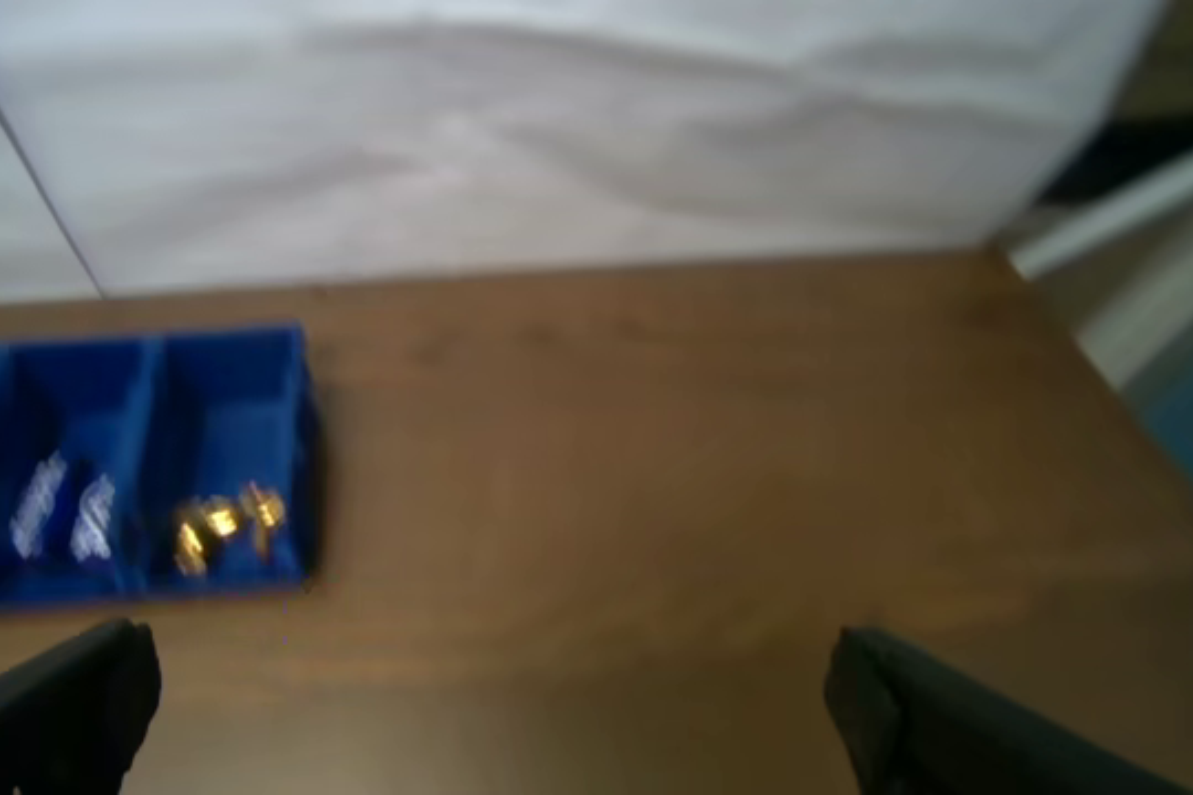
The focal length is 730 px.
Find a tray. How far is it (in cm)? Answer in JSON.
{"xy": [60, 595], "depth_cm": 43.3}
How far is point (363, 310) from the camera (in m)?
0.613
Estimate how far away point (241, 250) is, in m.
0.589
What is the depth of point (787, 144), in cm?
55.5
